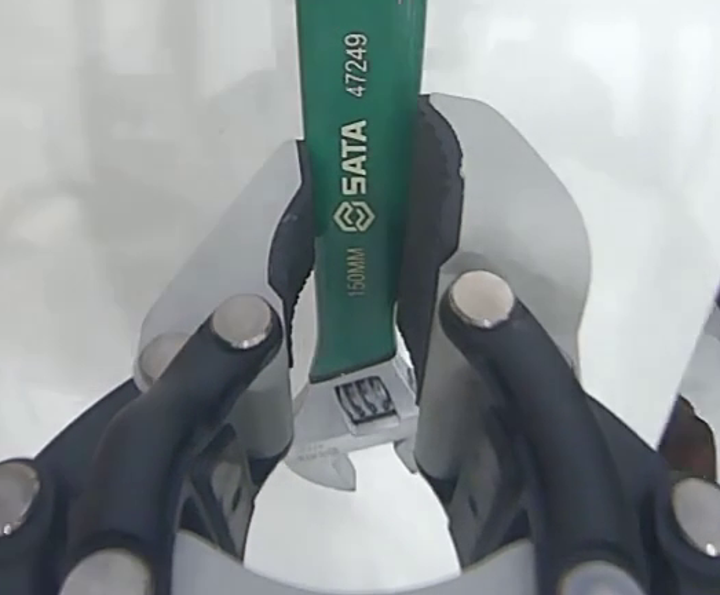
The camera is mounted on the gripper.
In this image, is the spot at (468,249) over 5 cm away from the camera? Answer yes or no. Yes
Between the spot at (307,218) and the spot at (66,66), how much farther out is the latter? It's 6.4 cm farther away.
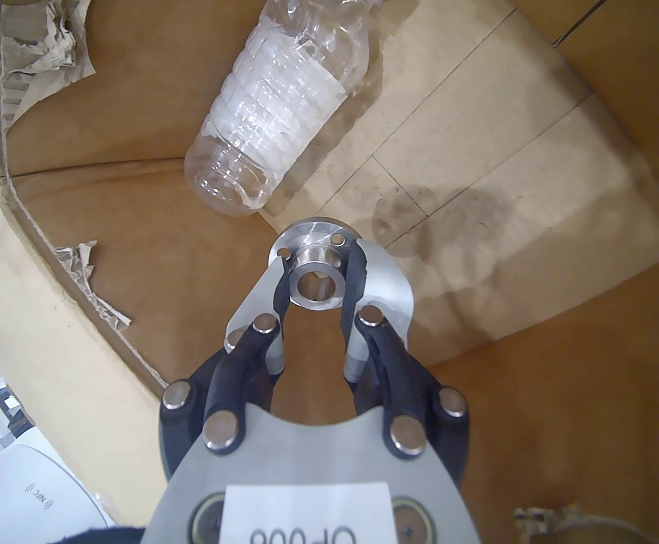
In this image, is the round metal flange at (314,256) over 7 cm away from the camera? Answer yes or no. Yes
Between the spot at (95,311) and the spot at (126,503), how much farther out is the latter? It's 2.0 cm farther away.
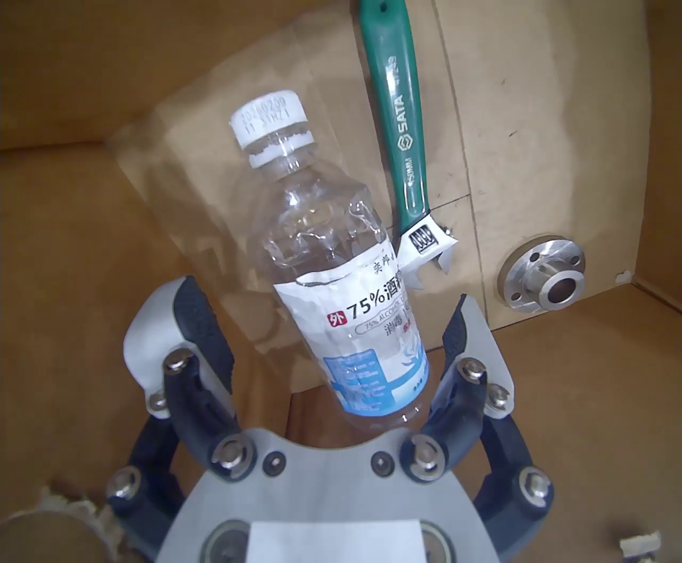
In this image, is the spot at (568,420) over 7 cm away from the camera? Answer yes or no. Yes
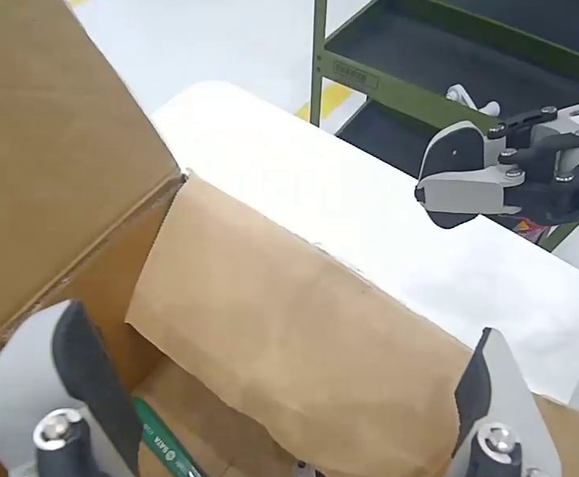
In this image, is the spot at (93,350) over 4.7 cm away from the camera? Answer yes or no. Yes
